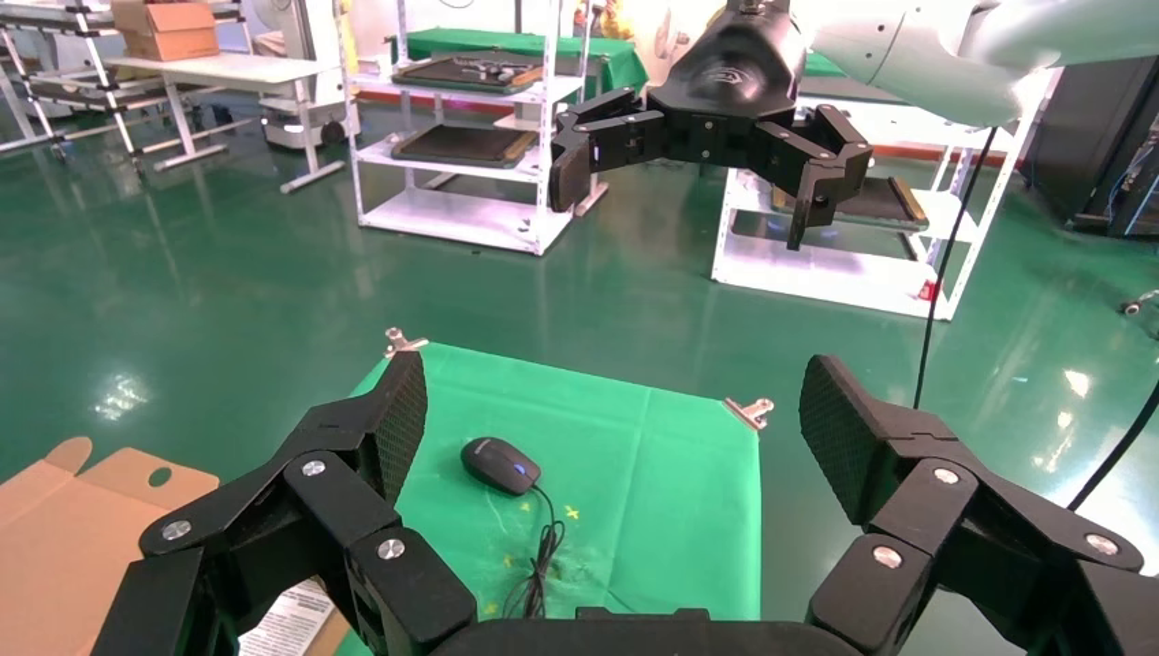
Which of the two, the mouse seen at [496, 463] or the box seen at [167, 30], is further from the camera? The box is more distant.
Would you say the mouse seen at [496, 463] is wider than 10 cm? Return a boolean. false
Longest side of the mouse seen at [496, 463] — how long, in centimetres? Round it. My estimate is 10 cm.
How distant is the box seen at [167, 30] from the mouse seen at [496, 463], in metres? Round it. Just about 3.58 m.
